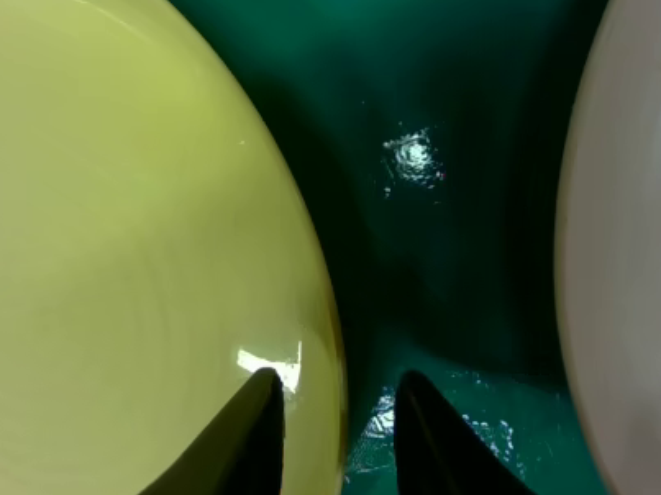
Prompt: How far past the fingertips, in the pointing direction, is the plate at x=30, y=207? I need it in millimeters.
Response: 43 mm

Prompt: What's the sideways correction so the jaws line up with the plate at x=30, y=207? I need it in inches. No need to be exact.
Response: left: 3 in

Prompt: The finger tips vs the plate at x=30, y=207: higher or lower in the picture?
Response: lower

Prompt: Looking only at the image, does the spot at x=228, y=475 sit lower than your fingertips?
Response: yes

